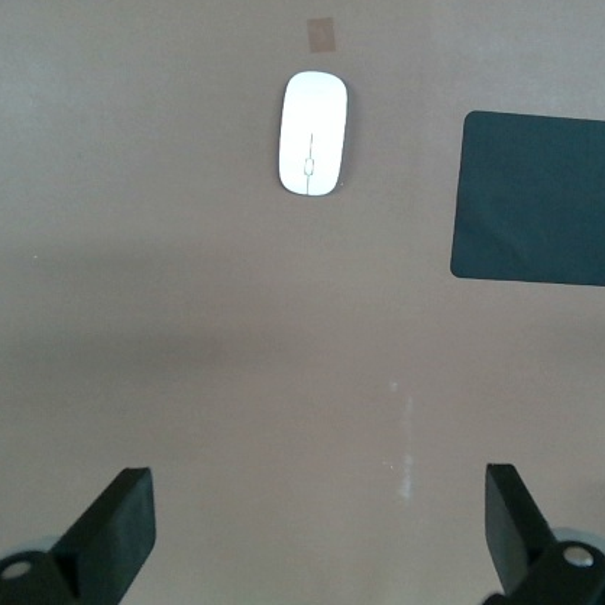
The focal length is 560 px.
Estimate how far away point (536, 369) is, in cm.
58.8
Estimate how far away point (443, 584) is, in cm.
63.3
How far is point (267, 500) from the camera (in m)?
0.604
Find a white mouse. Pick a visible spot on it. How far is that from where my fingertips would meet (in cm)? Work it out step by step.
Where the fingertips would meet: pixel (322, 476), depth ≈ 16.4 cm
White mouse: pixel (316, 94), depth ≈ 51.8 cm
Ahead = object depth - fingertip depth = 51.8 - 16.4 = 35.4 cm
Right of the fingertips ≈ -2.8 cm
Down from the fingertips ≈ -21.9 cm
Total distance = √(ahead² + right² + down²) = √(35.4² + (-2.8)² + (-21.9)²) = 41.7 cm
